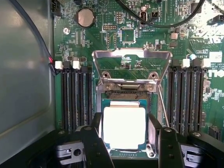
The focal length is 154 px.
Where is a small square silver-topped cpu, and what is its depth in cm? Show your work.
Pixel: (124, 128)
Endpoints: (123, 101), (123, 149)
Span in the image = 149 - 101 = 48 px
Actual span ~ 4.5 cm
Distance from the camera = focal length * actual span / span in the image = 154 * 4.5 / 48 = 14.4 cm
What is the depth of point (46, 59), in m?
0.18
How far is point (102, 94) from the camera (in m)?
0.18
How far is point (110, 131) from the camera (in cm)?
14.1
